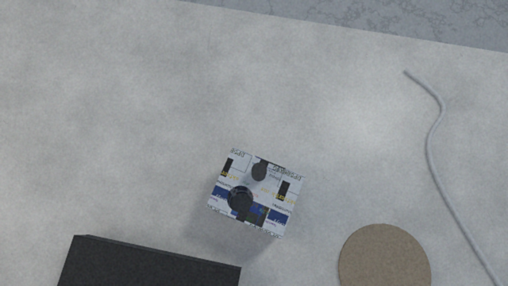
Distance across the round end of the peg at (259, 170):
1.3 cm
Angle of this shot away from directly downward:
15°
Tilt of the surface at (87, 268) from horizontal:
0°
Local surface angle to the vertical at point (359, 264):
90°
